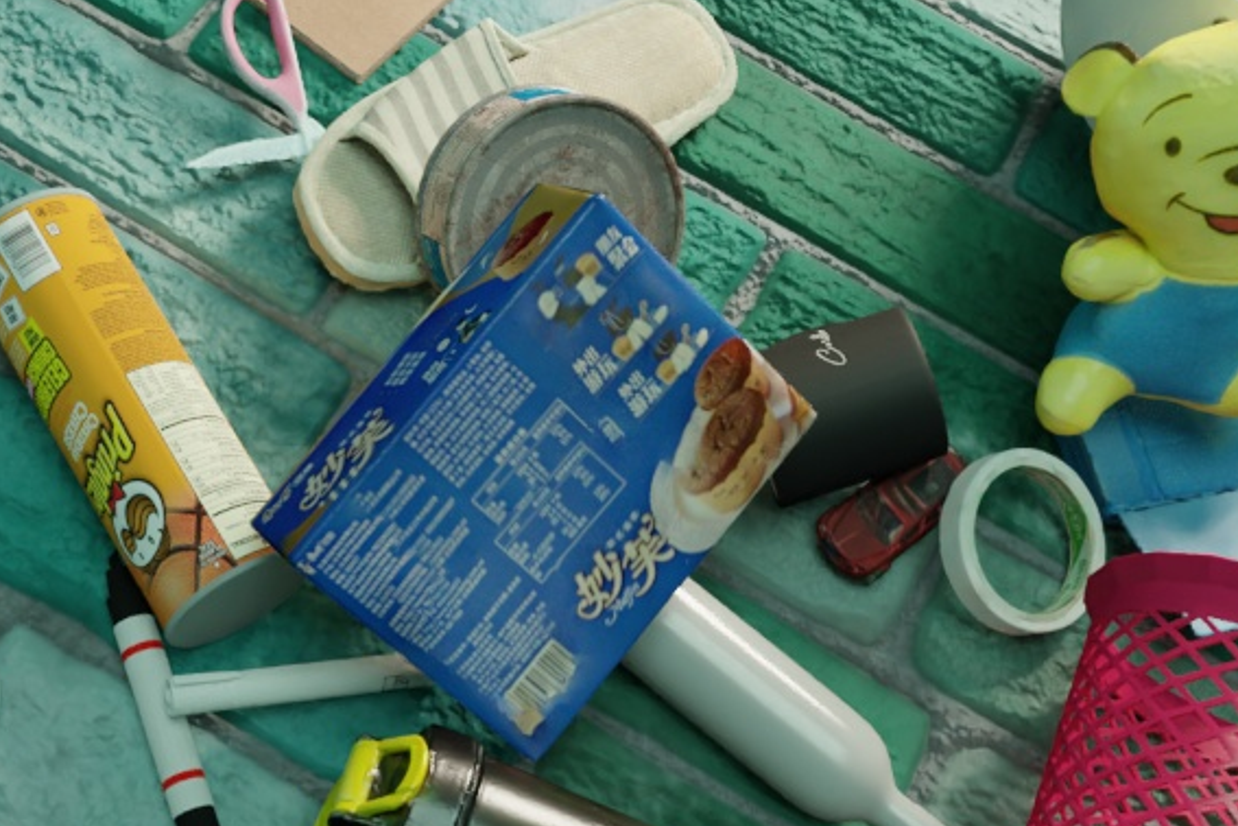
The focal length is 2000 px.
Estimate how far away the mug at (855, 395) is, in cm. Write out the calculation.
Endpoints: (772, 476), (947, 424)
True size ≈ 9.2 cm
Size in the image = √((947 − 772)² + (476 − 424)²) = 183 px
Depth = focal length × true size ÷ size in the image = 2000 × 9.2 ÷ 183 = 100.5 cm
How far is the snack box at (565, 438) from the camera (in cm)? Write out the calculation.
Endpoints: (694, 287), (394, 650)
True size ≈ 20.9 cm
Size in the image = √((694 − 394)² + (650 − 287)²) = 471 px
Depth = focal length × true size ÷ size in the image = 2000 × 20.9 ÷ 471 = 88.7 cm
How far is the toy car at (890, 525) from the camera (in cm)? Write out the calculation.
Endpoints: (823, 558), (965, 464)
True size ≈ 8.6 cm
Size in the image = √((965 − 823)² + (558 − 464)²) = 170 px
Depth = focal length × true size ÷ size in the image = 2000 × 8.6 ÷ 170 = 101.2 cm
